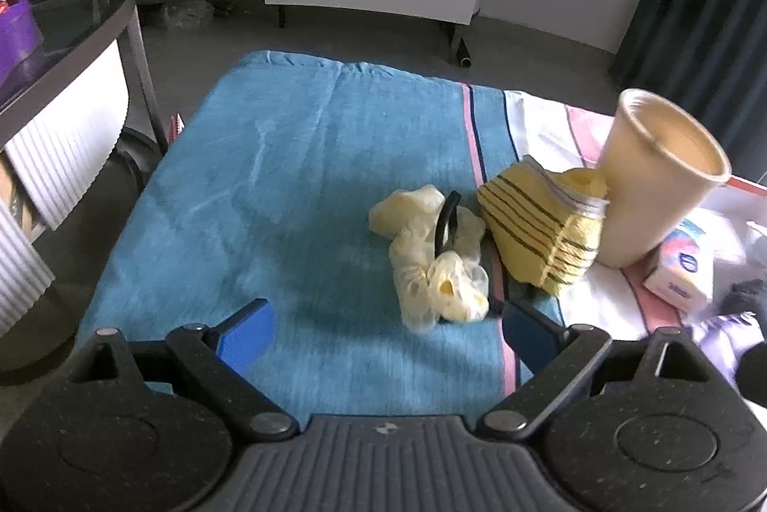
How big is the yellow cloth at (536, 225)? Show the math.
Real span ≈ 6.3 cm
Endpoints: (524, 281), (548, 171)
Span in pixels = sqrt((548 - 524)^2 + (281 - 171)^2) = 113 px
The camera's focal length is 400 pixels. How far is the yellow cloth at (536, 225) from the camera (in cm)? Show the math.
Distance from the camera = focal length * real span / span in pixels = 400 * 6.3 / 113 = 22.3 cm
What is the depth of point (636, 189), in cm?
19.7
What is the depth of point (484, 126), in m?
0.33
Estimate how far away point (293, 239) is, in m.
0.22
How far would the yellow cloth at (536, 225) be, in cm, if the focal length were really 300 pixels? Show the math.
Distance from the camera = focal length * real span / span in pixels = 300 * 6.3 / 113 = 16.7 cm
